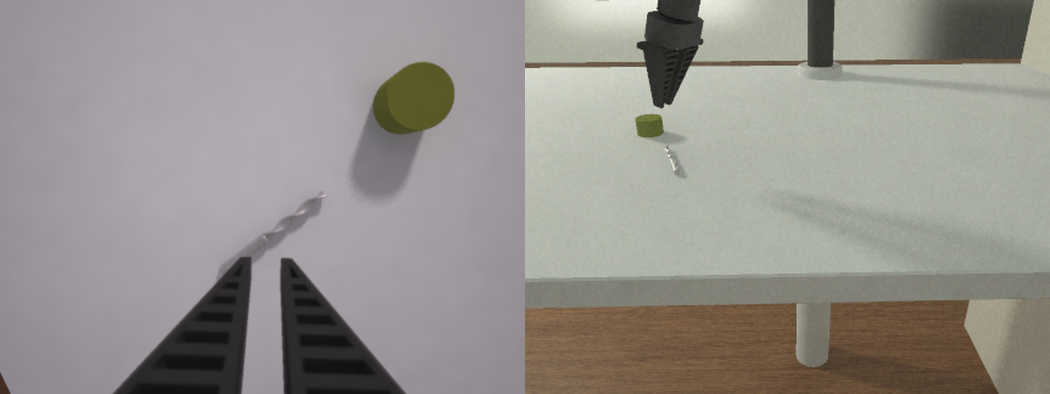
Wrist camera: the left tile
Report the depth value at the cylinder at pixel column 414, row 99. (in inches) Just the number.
5.7

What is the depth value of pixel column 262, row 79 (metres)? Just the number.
0.171

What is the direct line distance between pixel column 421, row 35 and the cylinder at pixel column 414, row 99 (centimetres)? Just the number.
4.9

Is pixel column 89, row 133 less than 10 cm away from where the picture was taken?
No

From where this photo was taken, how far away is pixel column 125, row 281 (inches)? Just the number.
7.7

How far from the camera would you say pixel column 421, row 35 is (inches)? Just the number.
6.4

